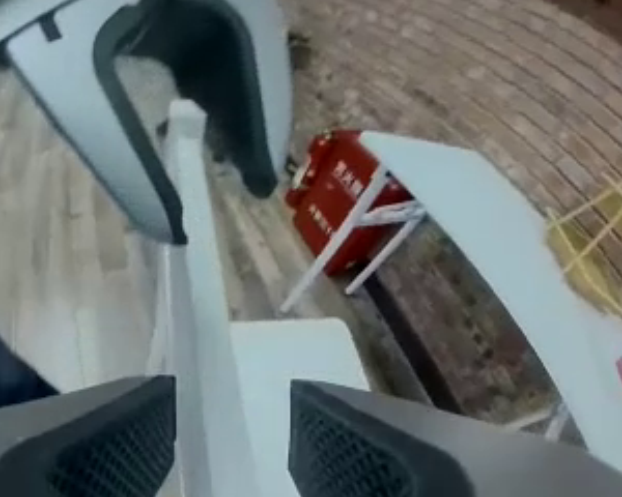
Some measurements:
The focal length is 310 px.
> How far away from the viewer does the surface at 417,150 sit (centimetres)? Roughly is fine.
74 centimetres
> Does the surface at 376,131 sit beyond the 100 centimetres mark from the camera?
yes
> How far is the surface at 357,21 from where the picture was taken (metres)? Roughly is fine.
1.28 metres
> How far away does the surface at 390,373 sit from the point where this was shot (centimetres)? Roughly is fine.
123 centimetres
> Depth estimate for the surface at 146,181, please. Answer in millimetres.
99 millimetres
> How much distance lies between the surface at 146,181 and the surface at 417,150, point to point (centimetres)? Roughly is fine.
74 centimetres
